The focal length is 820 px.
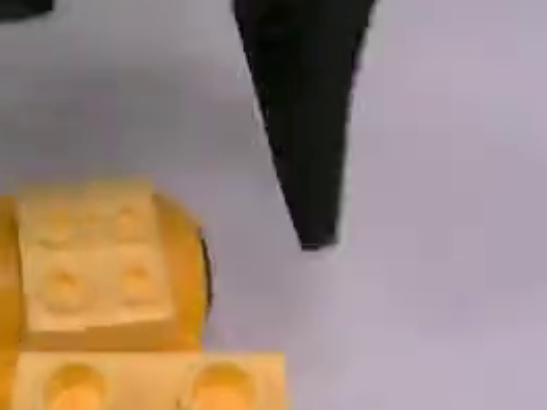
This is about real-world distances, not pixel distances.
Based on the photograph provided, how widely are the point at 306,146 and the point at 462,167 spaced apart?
12.1 cm

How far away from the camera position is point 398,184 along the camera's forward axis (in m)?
0.272

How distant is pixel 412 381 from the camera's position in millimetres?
232

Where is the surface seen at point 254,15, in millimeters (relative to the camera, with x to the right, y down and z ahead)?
(-5, -45, 197)

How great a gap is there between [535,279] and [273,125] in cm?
11.8

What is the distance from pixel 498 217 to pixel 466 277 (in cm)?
2.9

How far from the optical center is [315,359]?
0.228 meters

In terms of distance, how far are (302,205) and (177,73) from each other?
11.0cm

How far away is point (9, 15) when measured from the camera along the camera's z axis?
7.33 inches

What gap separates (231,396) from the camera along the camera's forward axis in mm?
95

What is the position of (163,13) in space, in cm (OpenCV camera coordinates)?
(-3.9, -6.7, 28.7)

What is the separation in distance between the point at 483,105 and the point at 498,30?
43mm

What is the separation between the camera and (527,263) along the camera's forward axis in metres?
0.268

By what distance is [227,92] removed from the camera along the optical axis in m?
0.274

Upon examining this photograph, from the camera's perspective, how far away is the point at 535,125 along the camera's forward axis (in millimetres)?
305

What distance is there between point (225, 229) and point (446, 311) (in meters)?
0.069

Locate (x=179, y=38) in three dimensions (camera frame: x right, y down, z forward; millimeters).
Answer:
(-33, -57, 283)

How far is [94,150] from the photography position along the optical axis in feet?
0.808
